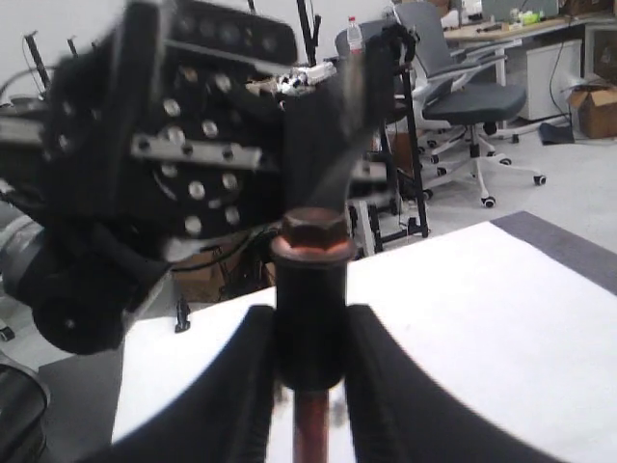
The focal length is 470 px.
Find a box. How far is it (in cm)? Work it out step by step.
Position in the image: (594, 105)
Endpoints: (592, 88), (592, 138)
Size in pixels = 138 − 88 = 50 px
Real size ≈ 31.8 cm
Depth = focal length × real size / size in pixels = 470 × 31.8 / 50 = 298.9 cm
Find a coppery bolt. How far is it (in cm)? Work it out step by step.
Position in the image: (311, 227)
Endpoints: (283, 225), (346, 230)
Size in pixels = √((346 − 283)² + (230 − 225)²) = 63 px
Real size ≈ 1.5 cm
Depth = focal length × real size / size in pixels = 470 × 1.5 / 63 = 11.2 cm
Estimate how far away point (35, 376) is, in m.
0.422
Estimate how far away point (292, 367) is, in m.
0.109
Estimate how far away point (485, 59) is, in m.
2.832
